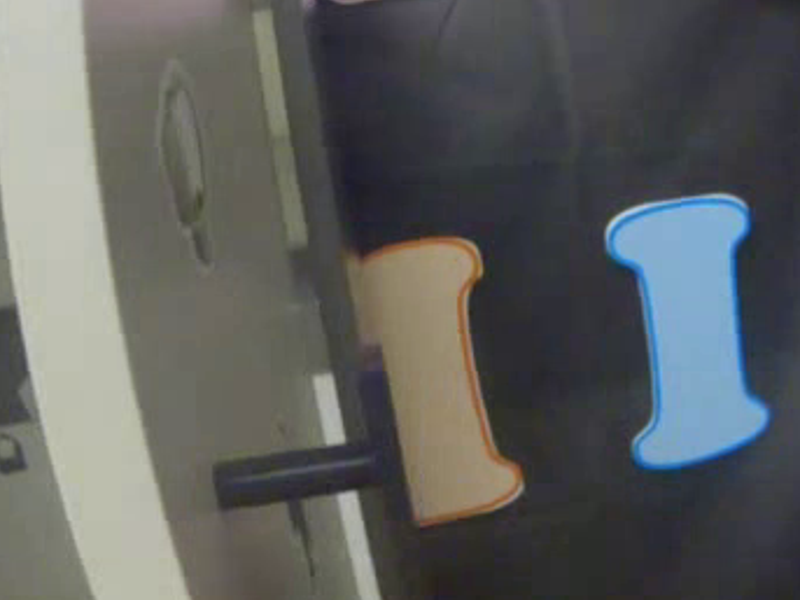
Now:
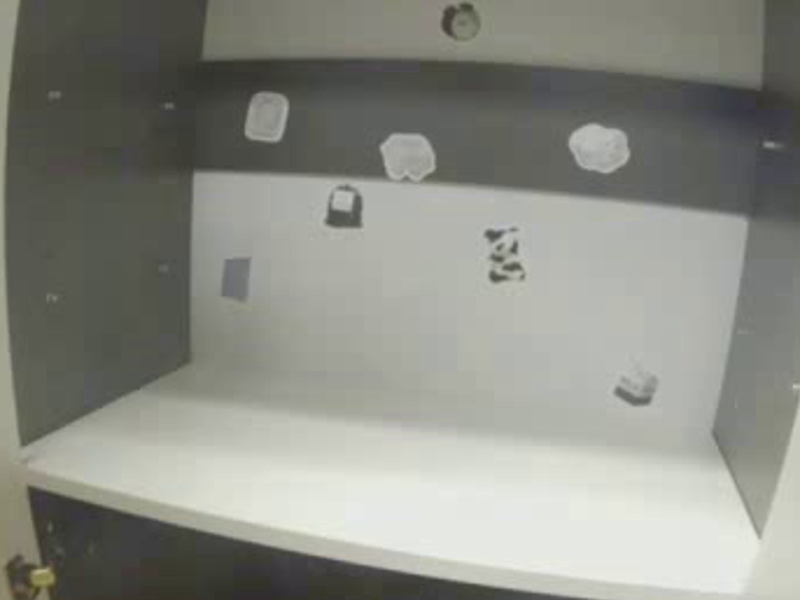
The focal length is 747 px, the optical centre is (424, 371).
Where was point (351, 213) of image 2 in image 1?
[14, 459]
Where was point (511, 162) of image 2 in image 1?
hidden
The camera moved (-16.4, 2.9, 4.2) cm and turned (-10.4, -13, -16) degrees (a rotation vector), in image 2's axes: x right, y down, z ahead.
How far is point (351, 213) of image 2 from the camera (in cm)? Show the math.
Same point in image 1: (14, 459)
Lens distortion: too large to triangulate
Depth ≈ 58.7 cm
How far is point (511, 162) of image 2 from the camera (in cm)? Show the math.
Same point in image 1: hidden, so can't triangulate
Depth ≈ 55.3 cm
